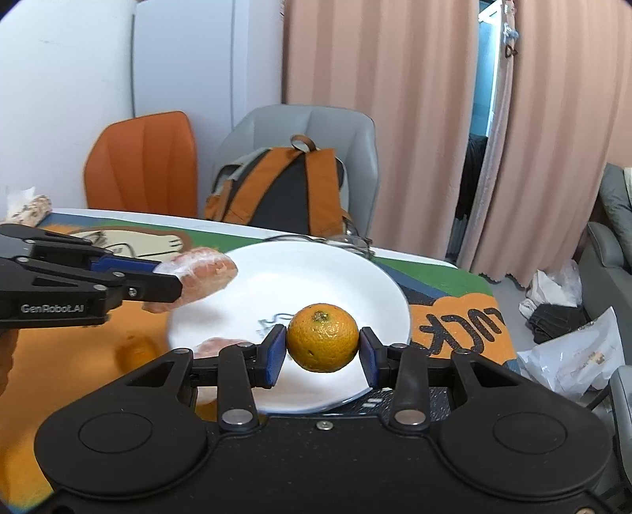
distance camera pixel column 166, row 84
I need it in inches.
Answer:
About 33.9 inches.
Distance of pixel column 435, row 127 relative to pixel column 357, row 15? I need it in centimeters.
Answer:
About 65.3 centimeters.
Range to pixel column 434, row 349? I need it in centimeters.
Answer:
About 25.6 centimeters.
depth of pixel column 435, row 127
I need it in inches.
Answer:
About 47.5 inches.
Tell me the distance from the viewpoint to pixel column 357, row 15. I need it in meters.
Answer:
About 0.989 meters.
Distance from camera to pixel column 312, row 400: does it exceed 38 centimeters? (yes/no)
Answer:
No.
